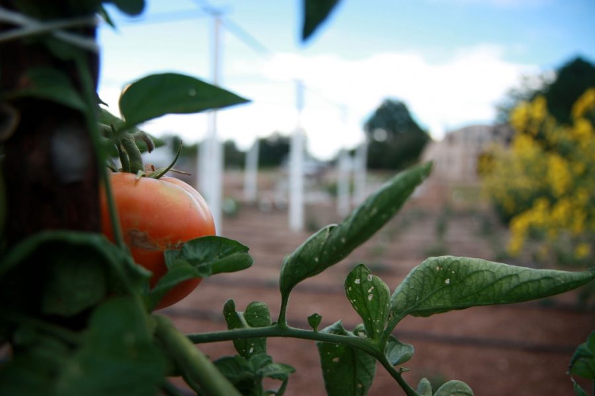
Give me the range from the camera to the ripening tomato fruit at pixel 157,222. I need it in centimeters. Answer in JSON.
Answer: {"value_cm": 45.2}
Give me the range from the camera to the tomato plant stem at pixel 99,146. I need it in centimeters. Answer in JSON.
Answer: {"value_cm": 36.0}
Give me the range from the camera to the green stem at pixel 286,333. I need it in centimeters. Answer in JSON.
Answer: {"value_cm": 45.6}
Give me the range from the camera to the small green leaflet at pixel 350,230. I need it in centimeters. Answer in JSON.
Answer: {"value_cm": 39.0}
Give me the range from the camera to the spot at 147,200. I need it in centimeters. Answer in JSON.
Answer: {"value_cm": 45.5}
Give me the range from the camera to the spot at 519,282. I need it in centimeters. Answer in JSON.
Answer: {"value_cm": 45.1}
